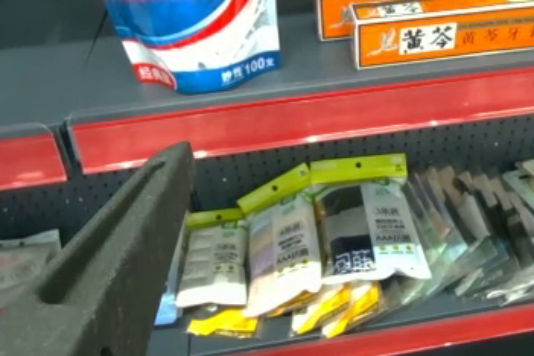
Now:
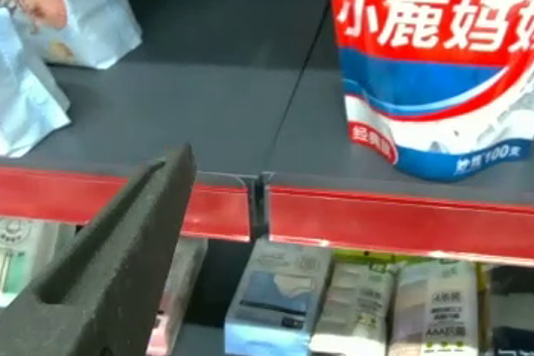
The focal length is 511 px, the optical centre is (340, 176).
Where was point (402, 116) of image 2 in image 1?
[167, 45]
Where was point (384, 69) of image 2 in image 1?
[141, 8]
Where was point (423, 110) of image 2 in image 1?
[181, 36]
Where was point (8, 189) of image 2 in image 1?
out of view
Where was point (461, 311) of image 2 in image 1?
[303, 236]
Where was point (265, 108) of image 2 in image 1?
[62, 73]
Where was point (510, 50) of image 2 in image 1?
out of view
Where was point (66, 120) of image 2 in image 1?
out of view
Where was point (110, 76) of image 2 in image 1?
out of view
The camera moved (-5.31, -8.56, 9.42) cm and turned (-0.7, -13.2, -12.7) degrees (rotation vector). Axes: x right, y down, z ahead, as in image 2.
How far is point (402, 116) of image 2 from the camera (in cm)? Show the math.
Same point in image 1: (167, 45)
Lens distortion: small
With the camera's turn undone = (167, 45) rotated by (0.7, 13.2, 12.7) degrees = (321, 23)
Disparity in y = 23 - 116 = -93 px
Pixels from centre = 23 - 176 = -153 px
Depth = (focal length * move down - pixels from centre * move ahead) / disparity = (511 * (-8.56) - (-153) * 9.42) / (-93) = (-4374.16 - (-1441.26)) / (-93) = -2932.9 / (-93) = 31.5 cm
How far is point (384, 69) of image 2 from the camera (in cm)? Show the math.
Same point in image 1: (141, 8)
Lens distortion: small
With the camera's turn undone = (141, 8) rotated by (0.7, 13.2, 12.7) degrees = (306, -15)
Disparity in y = -15 - 69 = -84 px
Pixels from centre = -15 - 176 = -191 px
Depth = (focal length * move down - pixels from centre * move ahead) / disparity = (511 * (-8.56) - (-191) * 9.42) / (-84) = (-4374.16 - (-1799.22)) / (-84) = -2574.94 / (-84) = 30.7 cm
